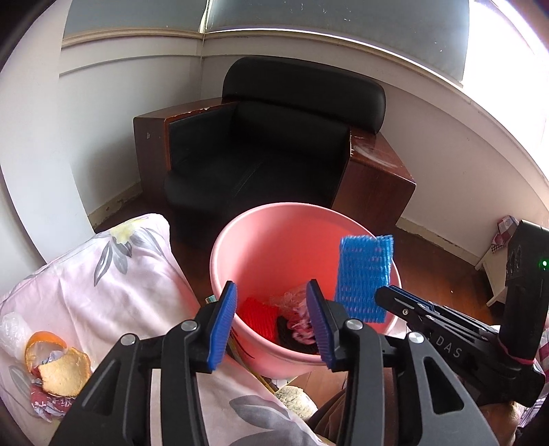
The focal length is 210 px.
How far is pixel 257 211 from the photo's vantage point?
28.0 centimetres

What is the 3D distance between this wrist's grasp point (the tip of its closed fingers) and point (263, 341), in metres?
0.06

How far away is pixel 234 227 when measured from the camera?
0.832ft

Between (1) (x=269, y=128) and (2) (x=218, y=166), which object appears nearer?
(2) (x=218, y=166)

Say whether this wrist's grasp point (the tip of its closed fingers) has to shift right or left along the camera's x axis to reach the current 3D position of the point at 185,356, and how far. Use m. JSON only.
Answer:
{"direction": "left", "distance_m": 0.030}

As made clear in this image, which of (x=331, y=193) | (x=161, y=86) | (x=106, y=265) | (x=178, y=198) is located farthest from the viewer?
(x=161, y=86)

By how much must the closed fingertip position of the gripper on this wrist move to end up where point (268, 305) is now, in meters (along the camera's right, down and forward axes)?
(-0.010, 0.104, 0.261)

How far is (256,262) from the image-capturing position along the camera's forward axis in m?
0.32

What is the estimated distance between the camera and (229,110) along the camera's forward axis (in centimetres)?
83.8

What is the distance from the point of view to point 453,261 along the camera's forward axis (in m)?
1.09

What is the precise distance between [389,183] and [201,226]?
57.5cm

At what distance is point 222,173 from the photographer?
26.73 inches

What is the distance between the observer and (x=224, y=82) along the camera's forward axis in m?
0.87

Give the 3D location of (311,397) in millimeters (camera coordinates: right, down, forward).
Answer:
(120, 522, 514)

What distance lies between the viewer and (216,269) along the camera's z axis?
198 millimetres

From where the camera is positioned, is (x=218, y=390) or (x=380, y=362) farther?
(x=218, y=390)

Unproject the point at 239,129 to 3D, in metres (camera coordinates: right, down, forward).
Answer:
(-0.160, -0.495, 0.915)

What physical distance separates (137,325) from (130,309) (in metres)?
0.02

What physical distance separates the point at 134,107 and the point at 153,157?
53.8 centimetres

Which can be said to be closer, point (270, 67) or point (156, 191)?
point (156, 191)

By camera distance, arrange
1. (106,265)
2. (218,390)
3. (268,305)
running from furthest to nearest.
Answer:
(268,305)
(106,265)
(218,390)

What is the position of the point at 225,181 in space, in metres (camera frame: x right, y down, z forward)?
(-0.151, -0.163, 0.643)

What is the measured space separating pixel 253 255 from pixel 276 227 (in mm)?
54

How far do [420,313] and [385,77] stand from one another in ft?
3.73

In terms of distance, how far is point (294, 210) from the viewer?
308 millimetres

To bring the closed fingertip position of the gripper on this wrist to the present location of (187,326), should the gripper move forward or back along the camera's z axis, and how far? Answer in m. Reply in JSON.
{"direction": "back", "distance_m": 0.056}

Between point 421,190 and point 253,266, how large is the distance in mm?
1213
